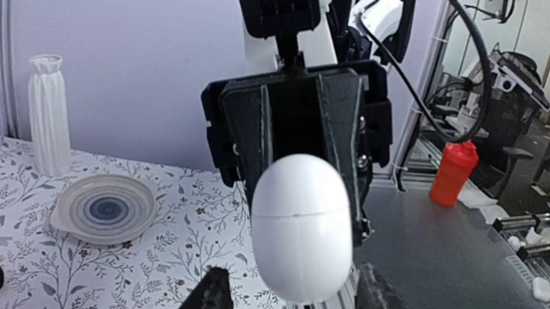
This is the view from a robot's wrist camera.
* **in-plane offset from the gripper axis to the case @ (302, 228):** 0.2 cm right, 3.5 cm up
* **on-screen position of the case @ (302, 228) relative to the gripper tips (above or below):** above
